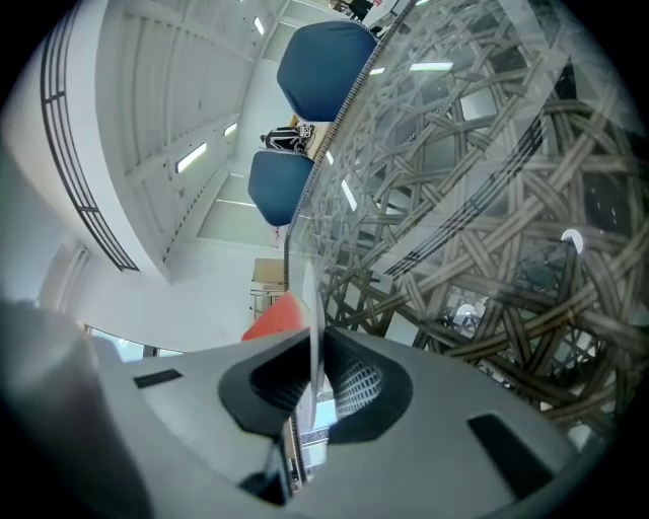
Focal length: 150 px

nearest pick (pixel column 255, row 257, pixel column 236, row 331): Pixel column 236, row 331.
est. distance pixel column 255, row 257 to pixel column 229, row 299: 1.1 metres.
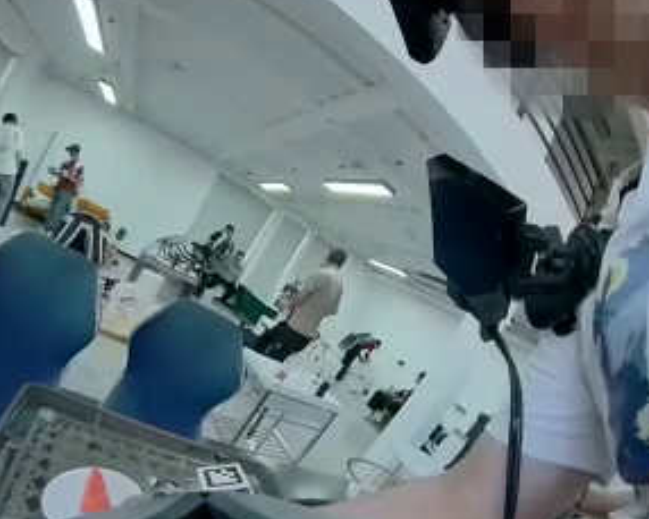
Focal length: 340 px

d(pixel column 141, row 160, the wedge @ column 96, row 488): 5.4 metres.
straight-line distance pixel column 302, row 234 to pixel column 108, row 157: 3.3 metres.
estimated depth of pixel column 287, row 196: 5.4 metres.
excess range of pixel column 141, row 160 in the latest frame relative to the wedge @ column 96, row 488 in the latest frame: 4.5 metres.
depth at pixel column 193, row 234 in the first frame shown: 3.0 metres.
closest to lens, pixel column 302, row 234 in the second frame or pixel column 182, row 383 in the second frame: Pixel column 182, row 383 in the second frame.
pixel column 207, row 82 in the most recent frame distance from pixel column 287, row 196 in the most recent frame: 2.2 metres.
